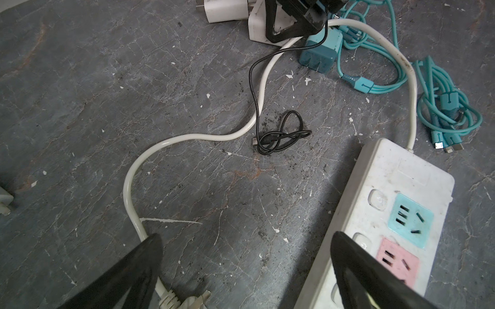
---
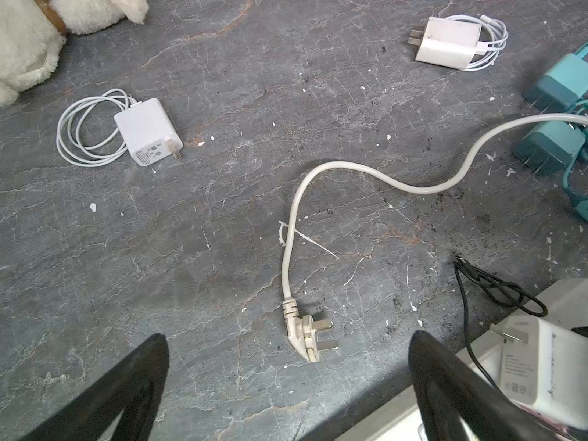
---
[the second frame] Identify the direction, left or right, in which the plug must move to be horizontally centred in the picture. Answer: left
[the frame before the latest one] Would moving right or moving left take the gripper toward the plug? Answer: right
